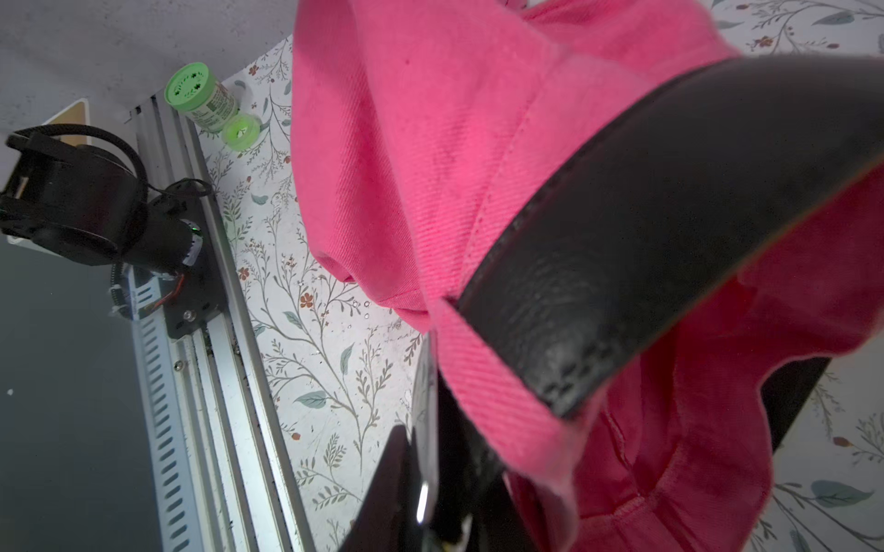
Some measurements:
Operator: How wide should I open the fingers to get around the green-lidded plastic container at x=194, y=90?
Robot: Just about 5.9 cm.
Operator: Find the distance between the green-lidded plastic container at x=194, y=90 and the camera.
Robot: Estimated at 40.4 cm.
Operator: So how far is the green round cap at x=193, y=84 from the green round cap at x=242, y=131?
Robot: It comes to 7.4 cm.
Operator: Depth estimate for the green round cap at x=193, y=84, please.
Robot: About 40.9 cm from the camera.
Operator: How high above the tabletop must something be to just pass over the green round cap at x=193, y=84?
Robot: It reaches 5.2 cm.
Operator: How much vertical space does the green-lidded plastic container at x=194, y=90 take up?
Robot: Its top is 5.2 cm up.
